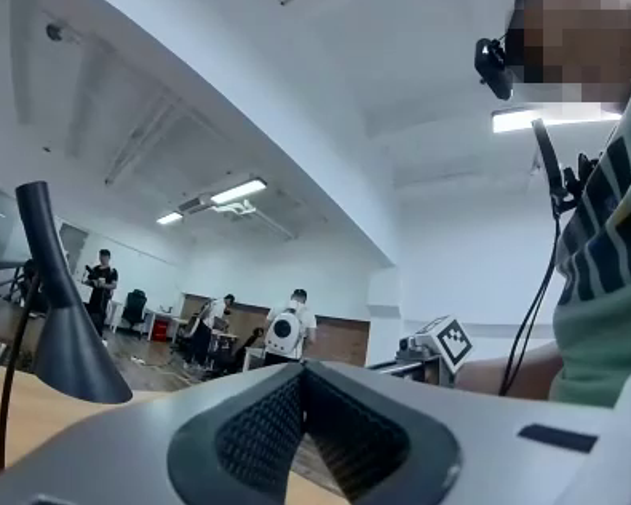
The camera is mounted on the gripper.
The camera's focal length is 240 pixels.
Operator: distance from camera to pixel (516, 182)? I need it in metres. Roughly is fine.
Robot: 2.5 m.
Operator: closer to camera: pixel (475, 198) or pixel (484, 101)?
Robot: Pixel (484, 101).
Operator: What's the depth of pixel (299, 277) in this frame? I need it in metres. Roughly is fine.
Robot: 4.1 m.
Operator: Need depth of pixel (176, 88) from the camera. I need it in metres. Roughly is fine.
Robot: 1.0 m.
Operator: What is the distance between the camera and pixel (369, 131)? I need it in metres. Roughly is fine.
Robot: 2.5 m.
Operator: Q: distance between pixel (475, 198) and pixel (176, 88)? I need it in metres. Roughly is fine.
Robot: 3.4 m.
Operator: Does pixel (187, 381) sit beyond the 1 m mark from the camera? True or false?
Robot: True.
